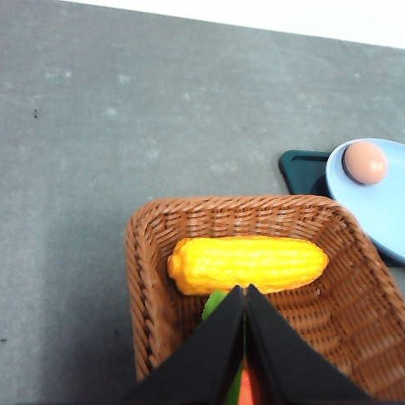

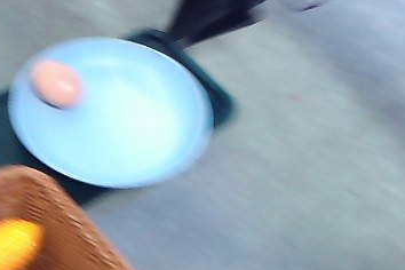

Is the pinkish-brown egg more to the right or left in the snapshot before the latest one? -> right
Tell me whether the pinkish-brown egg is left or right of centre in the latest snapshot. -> left
